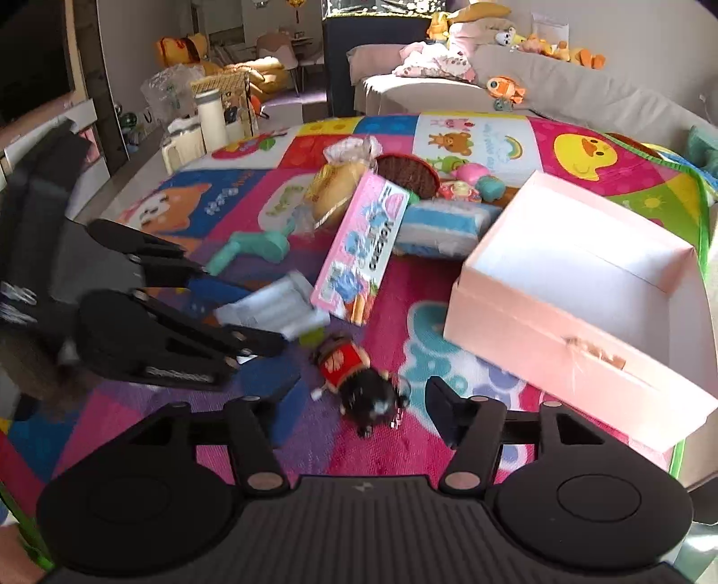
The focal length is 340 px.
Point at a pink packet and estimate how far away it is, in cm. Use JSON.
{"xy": [364, 252], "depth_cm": 25.0}
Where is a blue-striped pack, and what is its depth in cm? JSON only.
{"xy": [442, 229], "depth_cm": 23.2}
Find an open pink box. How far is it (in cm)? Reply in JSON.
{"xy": [583, 306], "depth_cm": 25.0}
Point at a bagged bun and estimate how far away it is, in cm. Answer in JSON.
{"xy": [334, 193], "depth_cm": 26.2}
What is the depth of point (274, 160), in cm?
47.0
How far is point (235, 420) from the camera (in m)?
0.079
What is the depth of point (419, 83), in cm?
137.7
